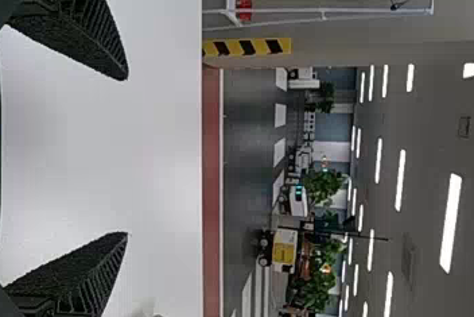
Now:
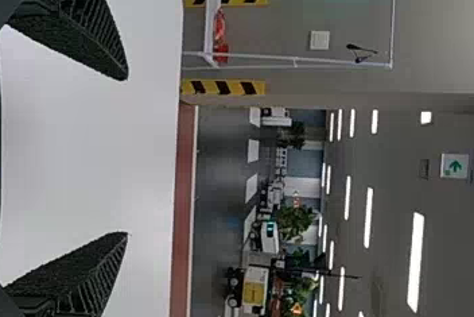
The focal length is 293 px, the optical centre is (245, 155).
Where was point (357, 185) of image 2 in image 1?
[389, 147]
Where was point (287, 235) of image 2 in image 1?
[316, 199]
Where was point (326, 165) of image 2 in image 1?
[356, 128]
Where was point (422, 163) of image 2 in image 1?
[462, 121]
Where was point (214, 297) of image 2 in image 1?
[245, 257]
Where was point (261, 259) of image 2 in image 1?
[290, 222]
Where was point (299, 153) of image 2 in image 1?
[328, 116]
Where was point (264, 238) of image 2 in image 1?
[293, 201]
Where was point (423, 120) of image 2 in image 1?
[466, 74]
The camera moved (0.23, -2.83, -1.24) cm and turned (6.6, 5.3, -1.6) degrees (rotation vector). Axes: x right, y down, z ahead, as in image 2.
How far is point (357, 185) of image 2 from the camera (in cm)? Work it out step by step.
Match in image 1: (389, 147)
Lens distortion: small
With the camera's turn undone = (389, 147) rotated by (-6.6, -5.3, 1.6) degrees = (357, 184)
Parallax in y = 184 - 185 = -1 px, too small to triangulate
Depth by eye ≈ 730.4 cm
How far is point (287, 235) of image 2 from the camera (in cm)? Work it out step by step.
Match in image 1: (316, 199)
Lens distortion: small
With the camera's turn undone = (316, 199) rotated by (-6.6, -5.3, 1.6) degrees = (287, 235)
Parallax in x = 287 - 287 = 0 px, too small to triangulate
Depth by eye ≈ 871.6 cm
